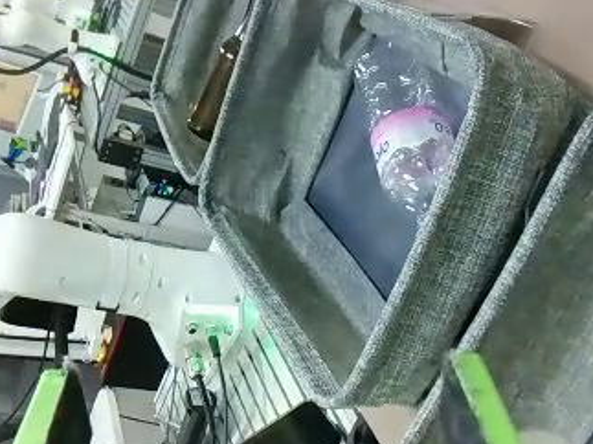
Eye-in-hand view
point column 476, row 215 distance from viewpoint	322 mm.
point column 263, row 26 distance from viewpoint	526 mm.
point column 182, row 331 distance from viewpoint	946 mm.
